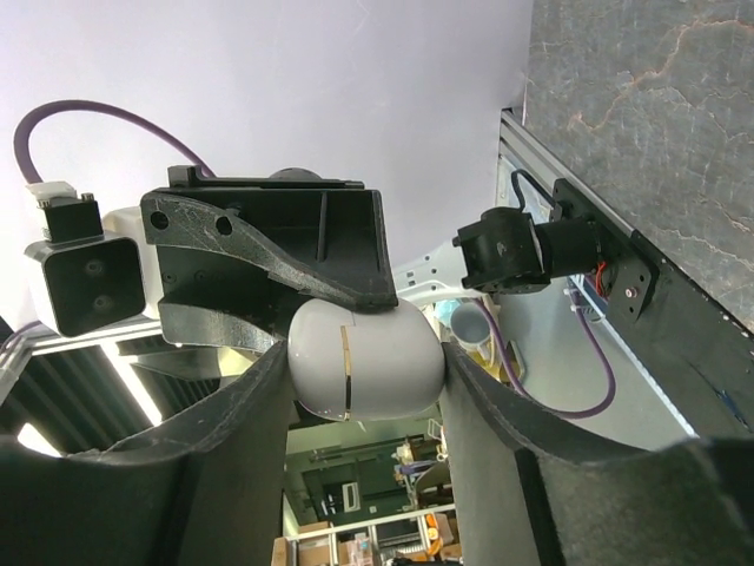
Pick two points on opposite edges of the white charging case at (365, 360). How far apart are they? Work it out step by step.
True size ≈ 3.0 cm
Opposite edges: (365, 420), (366, 315)
Apparent size = √((366 - 365)² + (420 - 315)²) = 105 px
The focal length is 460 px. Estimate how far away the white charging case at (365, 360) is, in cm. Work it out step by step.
Depth = focal length × true size / apparent size = 460 × 3.0 / 105 = 13.1 cm
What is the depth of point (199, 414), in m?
0.09
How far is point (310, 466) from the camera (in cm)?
481.9
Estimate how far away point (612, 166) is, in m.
0.46
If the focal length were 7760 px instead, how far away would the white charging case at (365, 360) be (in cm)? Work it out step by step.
Depth = focal length × true size / apparent size = 7760 × 3.0 / 105 = 221.7 cm
